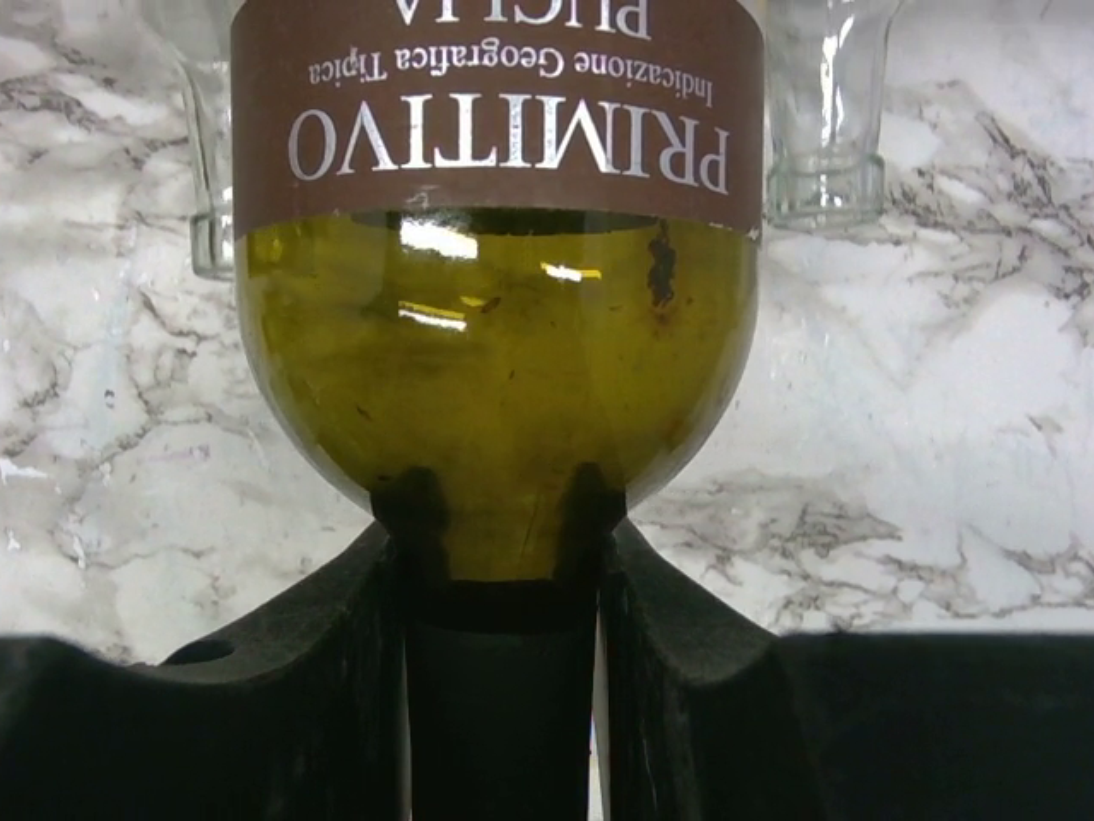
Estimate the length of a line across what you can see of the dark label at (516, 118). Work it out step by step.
True span ≈ 6.3 cm
Endpoints: (233, 118), (759, 118)
Apparent span = 759 - 233 = 526 px
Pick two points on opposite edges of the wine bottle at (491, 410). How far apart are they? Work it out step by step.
True span ≈ 5.8 cm
Endpoints: (276, 410), (722, 410)
Apparent span = 722 - 276 = 446 px
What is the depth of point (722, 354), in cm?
9.3
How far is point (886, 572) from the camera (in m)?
0.27
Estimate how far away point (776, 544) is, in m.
0.27
